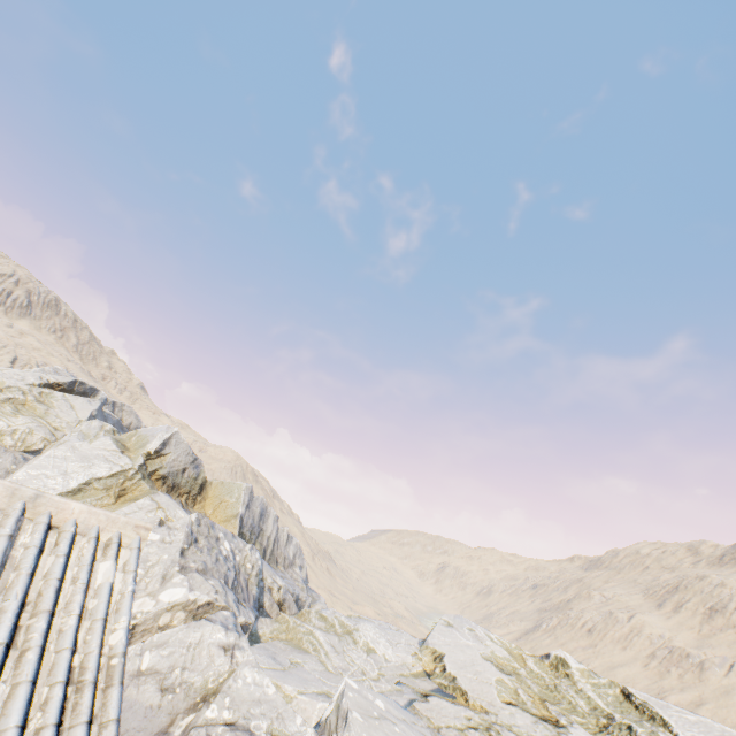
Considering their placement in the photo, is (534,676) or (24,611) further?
(534,676)

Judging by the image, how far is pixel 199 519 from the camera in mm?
16391

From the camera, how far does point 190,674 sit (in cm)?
981

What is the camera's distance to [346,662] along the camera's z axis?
1457 cm

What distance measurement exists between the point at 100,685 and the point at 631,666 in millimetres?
71782

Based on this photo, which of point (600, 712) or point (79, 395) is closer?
point (600, 712)

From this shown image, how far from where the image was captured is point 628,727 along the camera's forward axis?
11445 mm

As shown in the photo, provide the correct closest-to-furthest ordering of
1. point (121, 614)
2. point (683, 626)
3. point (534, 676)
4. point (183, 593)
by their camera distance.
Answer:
point (121, 614)
point (183, 593)
point (534, 676)
point (683, 626)

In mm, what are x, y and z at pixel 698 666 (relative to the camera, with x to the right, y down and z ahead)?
(41160, 37151, 45812)

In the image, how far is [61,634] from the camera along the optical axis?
7.86ft

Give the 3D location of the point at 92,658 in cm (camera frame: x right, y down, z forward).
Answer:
(-182, 192, 243)

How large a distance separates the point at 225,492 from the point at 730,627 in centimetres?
7531

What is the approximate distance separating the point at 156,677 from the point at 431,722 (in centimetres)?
833

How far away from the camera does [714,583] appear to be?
67.4m

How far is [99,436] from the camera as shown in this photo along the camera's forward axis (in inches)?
897

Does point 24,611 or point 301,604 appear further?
point 301,604

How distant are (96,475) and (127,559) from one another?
2147cm

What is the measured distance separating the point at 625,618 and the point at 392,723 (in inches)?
3000

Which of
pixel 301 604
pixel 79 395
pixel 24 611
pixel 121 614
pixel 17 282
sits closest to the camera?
pixel 24 611

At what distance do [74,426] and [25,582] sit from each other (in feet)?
96.2

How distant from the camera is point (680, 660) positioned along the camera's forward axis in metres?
47.9

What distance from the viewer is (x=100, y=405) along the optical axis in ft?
97.5

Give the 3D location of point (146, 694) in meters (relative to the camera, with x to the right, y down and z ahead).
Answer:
(-5.63, 8.28, 9.35)
